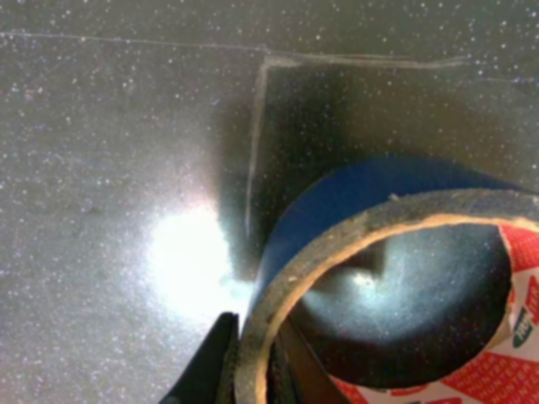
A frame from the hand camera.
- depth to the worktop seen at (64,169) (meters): 0.128
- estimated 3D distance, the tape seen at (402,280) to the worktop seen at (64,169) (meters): 0.125
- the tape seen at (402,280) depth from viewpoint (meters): 0.128
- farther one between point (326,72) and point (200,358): point (326,72)
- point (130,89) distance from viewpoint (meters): 0.119
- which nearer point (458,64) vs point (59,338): point (458,64)
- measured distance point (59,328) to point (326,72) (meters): 0.141
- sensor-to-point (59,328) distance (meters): 0.145
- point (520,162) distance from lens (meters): 0.113
